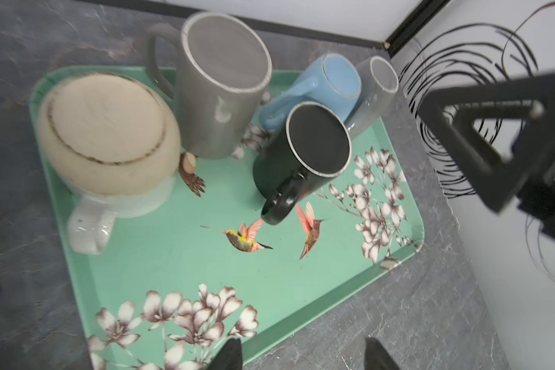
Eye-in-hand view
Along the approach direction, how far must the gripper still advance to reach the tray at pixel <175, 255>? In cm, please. About 15.0cm.
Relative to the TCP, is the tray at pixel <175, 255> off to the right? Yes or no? No.
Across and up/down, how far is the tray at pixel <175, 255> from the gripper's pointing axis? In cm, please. 12.5cm left, 7.4cm down.
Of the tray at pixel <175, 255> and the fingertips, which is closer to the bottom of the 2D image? The fingertips.
